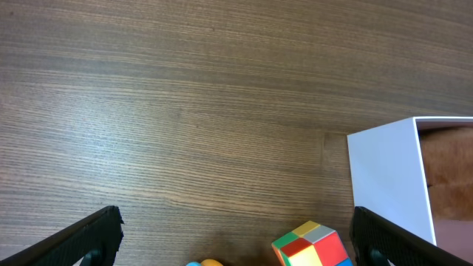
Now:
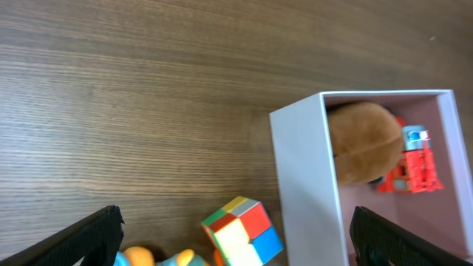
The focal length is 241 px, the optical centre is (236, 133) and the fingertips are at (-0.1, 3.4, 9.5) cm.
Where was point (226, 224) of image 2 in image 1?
[300, 250]
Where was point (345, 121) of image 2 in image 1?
[442, 148]
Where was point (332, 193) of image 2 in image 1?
[429, 229]
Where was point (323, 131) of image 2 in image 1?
[417, 159]
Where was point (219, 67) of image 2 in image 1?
[293, 90]
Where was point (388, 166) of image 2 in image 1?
out of view
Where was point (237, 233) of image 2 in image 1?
[312, 261]
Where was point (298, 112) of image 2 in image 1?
[384, 137]
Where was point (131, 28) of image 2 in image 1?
[215, 56]
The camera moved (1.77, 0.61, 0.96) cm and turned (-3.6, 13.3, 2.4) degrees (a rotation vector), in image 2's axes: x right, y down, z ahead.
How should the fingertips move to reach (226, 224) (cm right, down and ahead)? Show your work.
Same point in image 1: (300, 250)
Lens distortion: small
Corrected for the turn = (300, 250) rotated by (3.6, -13.3, -2.4) degrees = (246, 227)
Disparity in x = 246 - 226 = 20 px
Pixels from centre = 246 - 236 = 10 px
Depth = (focal length * move right - pixels from centre * move ahead) / disparity = (241 * 1.77 - 10 * 0.96) / 20 = (426.57 - 9.6) / 20 = 416.97 / 20 = 20.8 cm
Right of the camera = (x - centre x) * depth / focal length = (226 - 236) * 20.8 / 241 = -0.9 cm
Down from the camera = (y - centre y) * depth / focal length = (224 - 133) * 20.8 / 241 = 7.9 cm
From the fingertips = (right, down, depth) - fingertips = (-0.9, 7.9, 20.8) - (-0.1, 3.4, 9.5) = (-0.8, 4.5, 11.3) cm
Between the fingers? no
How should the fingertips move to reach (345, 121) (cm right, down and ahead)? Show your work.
Same point in image 1: (442, 148)
Lens distortion: small, but the point shifts too little to triangulate reliably
Estimated depth: about 24.0 cm
Right of the camera = (x - centre x) * depth / focal length = (345 - 236) * 24.0 / 241 = 10.9 cm
Down from the camera = (y - centre y) * depth / focal length = (121 - 133) * 24.0 / 241 = -1.2 cm
From the fingertips = (right, down, depth) - fingertips = (10.9, -1.2, 24.0) - (-0.1, 3.4, 9.5) = (11.0, -4.6, 14.5) cm
Between the fingers? no
